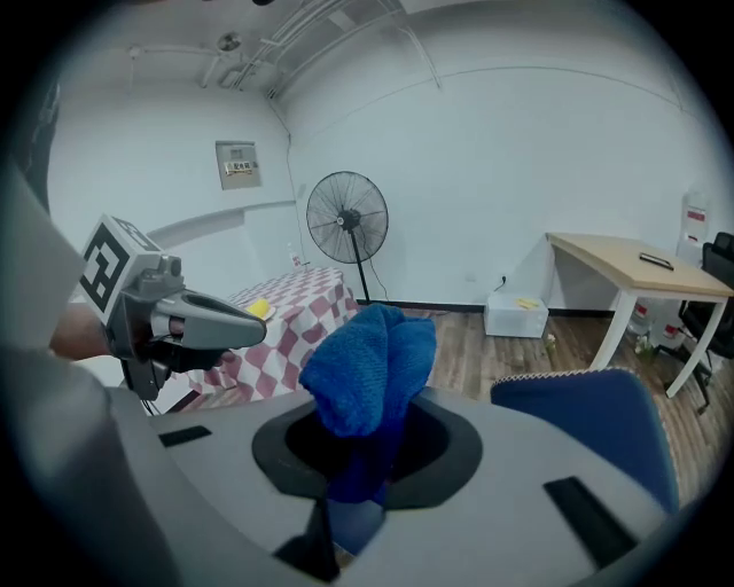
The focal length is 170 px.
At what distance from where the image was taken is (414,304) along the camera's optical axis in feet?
6.019

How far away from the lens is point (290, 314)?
0.528 meters

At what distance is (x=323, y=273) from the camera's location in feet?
3.196

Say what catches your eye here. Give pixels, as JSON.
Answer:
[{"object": "cloth", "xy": [371, 365]}, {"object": "backrest", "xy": [595, 424]}]

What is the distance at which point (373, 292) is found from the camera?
204.3cm

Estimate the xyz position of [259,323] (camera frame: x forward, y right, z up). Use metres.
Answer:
(0.151, -0.109, -0.030)

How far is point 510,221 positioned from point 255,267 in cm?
237.8

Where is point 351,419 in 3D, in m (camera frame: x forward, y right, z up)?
(0.060, -0.008, -0.050)

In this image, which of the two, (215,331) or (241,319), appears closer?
(215,331)

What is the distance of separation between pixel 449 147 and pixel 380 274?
1363mm

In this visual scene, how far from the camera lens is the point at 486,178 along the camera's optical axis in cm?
103.8

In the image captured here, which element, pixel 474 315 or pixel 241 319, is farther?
pixel 474 315

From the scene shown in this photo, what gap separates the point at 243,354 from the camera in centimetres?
42.7

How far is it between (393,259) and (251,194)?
1.632 metres

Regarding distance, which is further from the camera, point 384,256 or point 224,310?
point 384,256

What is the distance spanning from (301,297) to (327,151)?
1.747m

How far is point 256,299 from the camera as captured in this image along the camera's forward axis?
80.3 centimetres

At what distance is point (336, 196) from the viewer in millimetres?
1317
